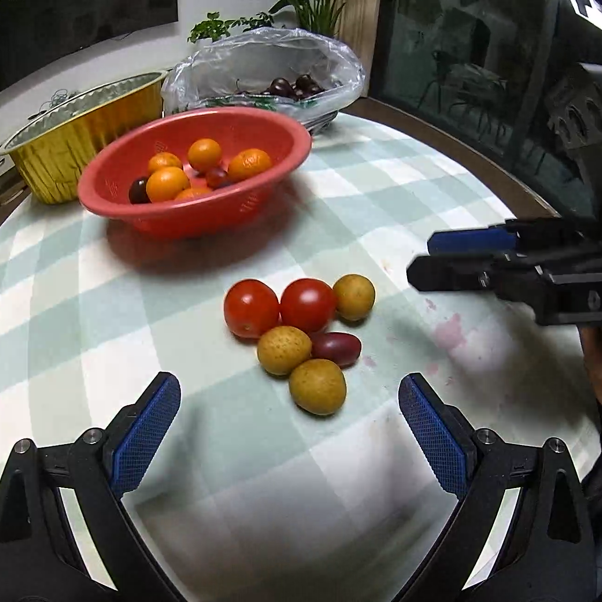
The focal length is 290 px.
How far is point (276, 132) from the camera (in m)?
0.234
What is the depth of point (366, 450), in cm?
12.5
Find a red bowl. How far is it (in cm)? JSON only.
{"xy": [239, 128], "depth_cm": 25.5}
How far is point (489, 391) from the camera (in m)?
0.141
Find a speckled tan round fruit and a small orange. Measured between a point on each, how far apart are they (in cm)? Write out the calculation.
Speckled tan round fruit: pixel (283, 348), depth: about 13.6 cm
Small orange: pixel (164, 182), depth: about 20.3 cm
Difference across the image: about 15.2 cm
Depth difference = 20.3 - 13.6 = 6.7 cm
Total distance = sqrt(difference across the image^2 + depth difference^2) = sqrt(15.2^2 + 6.7^2) = 16.6 cm
